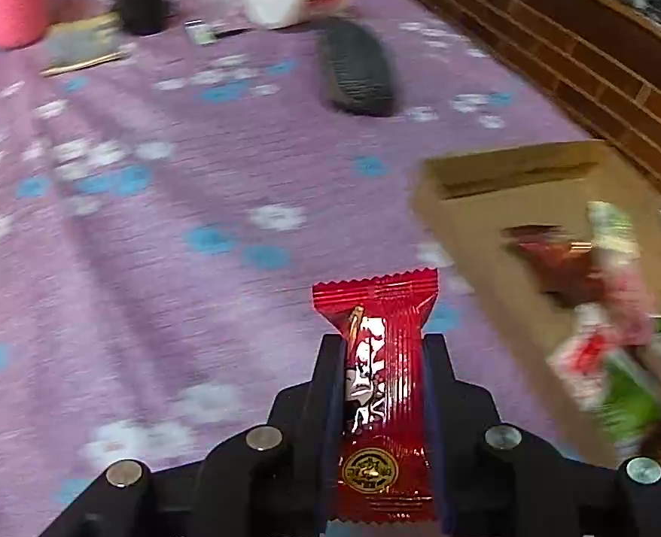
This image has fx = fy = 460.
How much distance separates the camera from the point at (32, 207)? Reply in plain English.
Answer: The point at (32, 207) sits about 25.0cm away.
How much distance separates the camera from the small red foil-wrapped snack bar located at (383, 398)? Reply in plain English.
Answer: The small red foil-wrapped snack bar located at (383, 398) sits about 10.8cm away.
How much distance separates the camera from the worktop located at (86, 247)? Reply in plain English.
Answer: The worktop located at (86, 247) sits about 23.8cm away.
